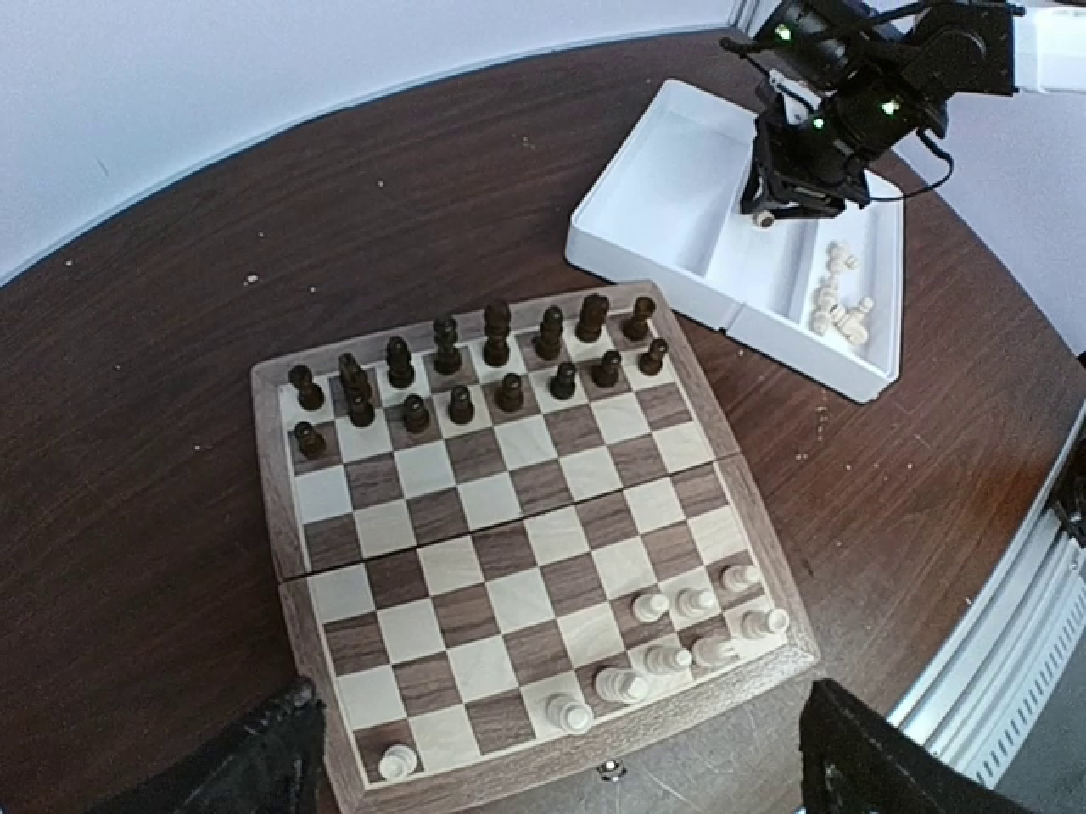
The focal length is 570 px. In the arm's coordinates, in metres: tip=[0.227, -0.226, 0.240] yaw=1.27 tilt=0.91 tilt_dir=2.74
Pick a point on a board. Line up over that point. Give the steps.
Board: at (465, 567)
Where the gripper would land: (515, 703)
Error right in the picture ~ -0.030 m
Error up in the picture ~ 0.072 m
Picture right, in the arm's axes = (cos(yaw), sin(yaw)) = (cos(1.27), sin(1.27)) = (0.296, 0.955)
Picture up, in the arm's axes = (-sin(yaw), cos(yaw)) = (-0.955, 0.296)
Move = error right * picture right + error up * picture up = -0.030 * (0.296, 0.955) + 0.072 * (-0.955, 0.296) = (-0.078, -0.007) m
Target = tip + move = (0.227, -0.226) + (-0.078, -0.007) = (0.149, -0.233) m
Distance to move = sqrt((-0.078)**2 + (-0.007)**2) = 0.078 m
Lined up to begin with (within 0.02 m)? 0.078 >= 0.02, so no
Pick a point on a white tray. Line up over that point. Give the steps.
White tray: at (662, 221)
Where the gripper would land: (515, 703)
Error right in the picture ~ 0.110 m
Error up in the picture ~ 0.370 m
Picture right, in the arm's axes = (cos(yaw), sin(yaw)) = (cos(1.27), sin(1.27)) = (0.296, 0.955)
Picture up, in the arm's axes = (-sin(yaw), cos(yaw)) = (-0.955, 0.296)
Move = error right * picture right + error up * picture up = 0.110 * (0.296, 0.955) + 0.370 * (-0.955, 0.296) = (-0.321, 0.215) m
Target = tip + move = (0.227, -0.226) + (-0.321, 0.215) = (-0.094, -0.011) m
Distance to move = sqrt((-0.321)**2 + 0.215**2) = 0.386 m
Lined up to begin with (within 0.02 m)? 0.386 >= 0.02, so no
